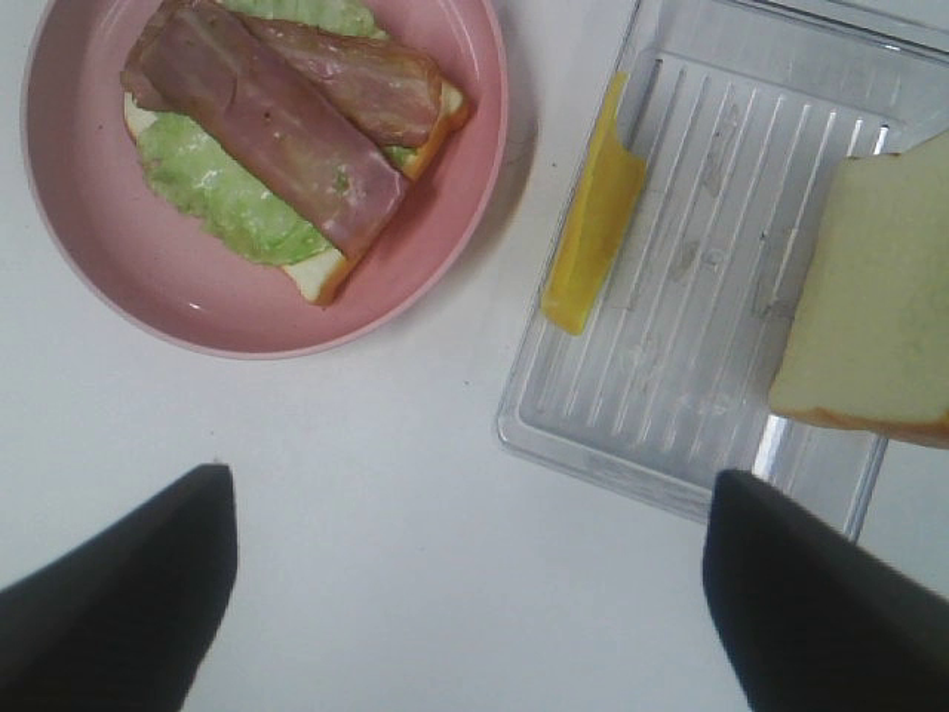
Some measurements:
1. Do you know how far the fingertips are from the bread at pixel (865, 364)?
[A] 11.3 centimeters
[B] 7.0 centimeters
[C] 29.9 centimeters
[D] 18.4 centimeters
D
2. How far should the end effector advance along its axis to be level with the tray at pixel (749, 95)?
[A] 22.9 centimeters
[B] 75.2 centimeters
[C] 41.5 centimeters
A
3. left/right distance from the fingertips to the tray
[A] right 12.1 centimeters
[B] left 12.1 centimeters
A
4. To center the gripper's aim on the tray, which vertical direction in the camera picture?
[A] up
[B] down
A
